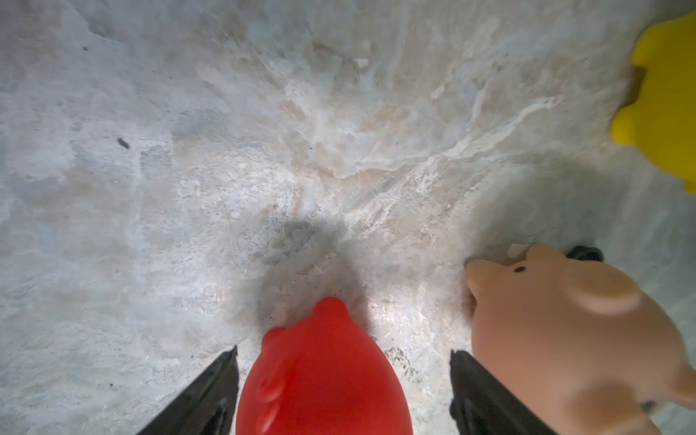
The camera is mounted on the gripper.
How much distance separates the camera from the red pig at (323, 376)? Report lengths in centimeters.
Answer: 13.0cm
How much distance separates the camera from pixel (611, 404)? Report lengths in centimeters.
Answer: 11.9cm
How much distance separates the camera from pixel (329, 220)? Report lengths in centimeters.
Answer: 17.6cm
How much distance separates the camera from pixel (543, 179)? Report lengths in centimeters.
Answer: 19.3cm
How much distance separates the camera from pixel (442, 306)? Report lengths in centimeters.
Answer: 21.5cm
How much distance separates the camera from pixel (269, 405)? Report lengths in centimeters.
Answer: 12.4cm
